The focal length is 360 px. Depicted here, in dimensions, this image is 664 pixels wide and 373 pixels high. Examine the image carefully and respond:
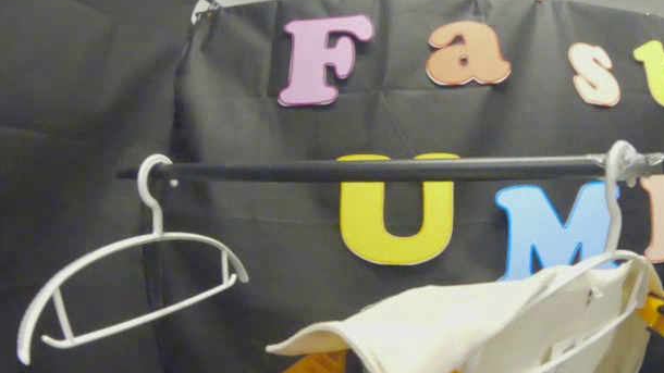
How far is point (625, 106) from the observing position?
75.8 cm

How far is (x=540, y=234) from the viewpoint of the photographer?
29.13 inches

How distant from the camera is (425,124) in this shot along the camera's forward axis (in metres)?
0.889

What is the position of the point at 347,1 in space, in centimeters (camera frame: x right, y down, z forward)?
(3.9, -68.3, 98.8)

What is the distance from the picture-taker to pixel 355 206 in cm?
88.2

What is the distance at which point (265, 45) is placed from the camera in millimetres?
1014

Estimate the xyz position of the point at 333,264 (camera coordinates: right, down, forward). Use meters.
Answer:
(0.002, 0.228, 0.870)

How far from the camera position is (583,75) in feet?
2.611

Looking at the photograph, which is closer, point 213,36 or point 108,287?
point 108,287

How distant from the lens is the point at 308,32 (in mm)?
989

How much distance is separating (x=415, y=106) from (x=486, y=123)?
202 millimetres

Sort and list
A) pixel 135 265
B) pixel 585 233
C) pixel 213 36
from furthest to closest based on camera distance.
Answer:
pixel 213 36 → pixel 135 265 → pixel 585 233

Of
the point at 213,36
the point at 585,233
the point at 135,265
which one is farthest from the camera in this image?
the point at 213,36

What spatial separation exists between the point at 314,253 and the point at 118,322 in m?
0.593

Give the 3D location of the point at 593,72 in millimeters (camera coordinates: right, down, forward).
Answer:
(798, -387, 789)

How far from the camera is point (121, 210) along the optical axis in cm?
81.0

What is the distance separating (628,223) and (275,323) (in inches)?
40.55

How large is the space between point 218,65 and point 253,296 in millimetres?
802

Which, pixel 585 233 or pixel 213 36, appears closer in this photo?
pixel 585 233

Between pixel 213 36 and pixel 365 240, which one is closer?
pixel 365 240

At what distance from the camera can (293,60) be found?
3.248 ft

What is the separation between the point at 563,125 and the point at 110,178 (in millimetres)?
1233

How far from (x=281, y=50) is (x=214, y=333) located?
98.2 cm
